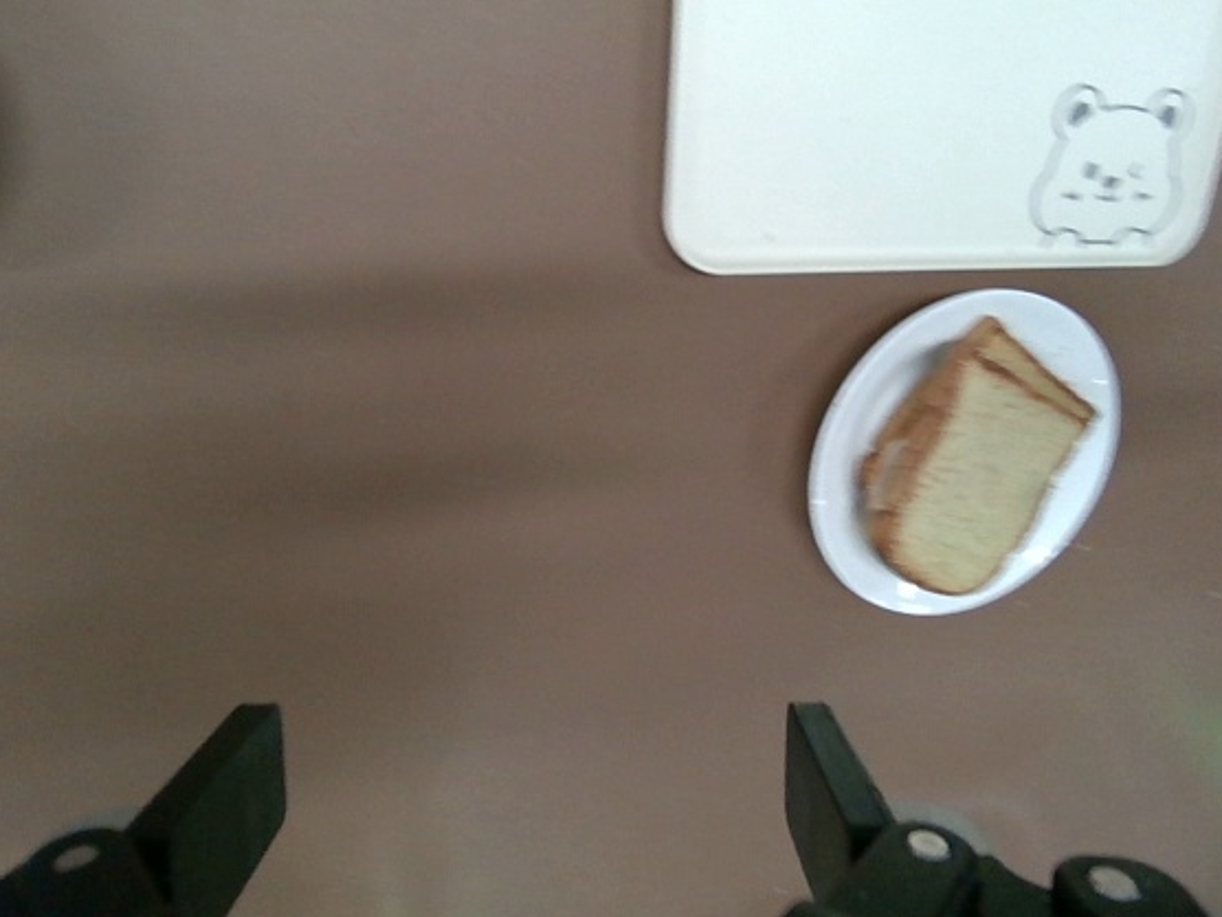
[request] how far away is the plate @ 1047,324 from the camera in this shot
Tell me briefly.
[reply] The z-distance from the camera to the plate @ 1047,324 is 52.6 cm.
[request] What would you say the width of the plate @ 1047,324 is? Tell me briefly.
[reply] The plate @ 1047,324 measures 22.2 cm across.
